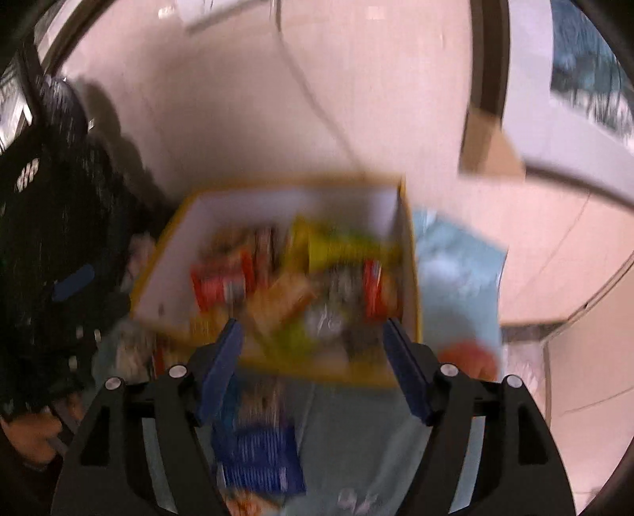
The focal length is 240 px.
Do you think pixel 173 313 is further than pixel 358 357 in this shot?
Yes

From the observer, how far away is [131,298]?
0.243 m

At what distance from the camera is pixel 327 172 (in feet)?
1.153

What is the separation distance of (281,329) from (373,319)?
0.106 m

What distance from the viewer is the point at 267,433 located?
213 millimetres

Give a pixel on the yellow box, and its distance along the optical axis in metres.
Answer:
[246, 206], 0.363 metres

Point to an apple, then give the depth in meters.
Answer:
(471, 357), 0.185 meters

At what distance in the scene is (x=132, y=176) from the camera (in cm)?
41.4

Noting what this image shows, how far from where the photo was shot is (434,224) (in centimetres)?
34.3

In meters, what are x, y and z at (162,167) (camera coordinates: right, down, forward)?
(-0.300, -0.182, 0.387)

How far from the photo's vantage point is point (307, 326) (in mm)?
276

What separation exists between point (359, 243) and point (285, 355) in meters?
0.173

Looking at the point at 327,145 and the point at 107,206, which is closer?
the point at 327,145

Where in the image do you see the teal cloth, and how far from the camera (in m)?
(455, 258), 0.311 m

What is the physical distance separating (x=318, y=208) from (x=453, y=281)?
22.1 cm

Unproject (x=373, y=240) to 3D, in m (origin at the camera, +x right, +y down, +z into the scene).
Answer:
(0.083, -0.028, 0.341)

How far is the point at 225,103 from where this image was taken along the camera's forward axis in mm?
275

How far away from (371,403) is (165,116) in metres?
0.509

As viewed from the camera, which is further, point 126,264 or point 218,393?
point 126,264

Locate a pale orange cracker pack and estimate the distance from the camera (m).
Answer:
(285, 301), 0.265 m

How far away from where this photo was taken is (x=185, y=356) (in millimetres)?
289
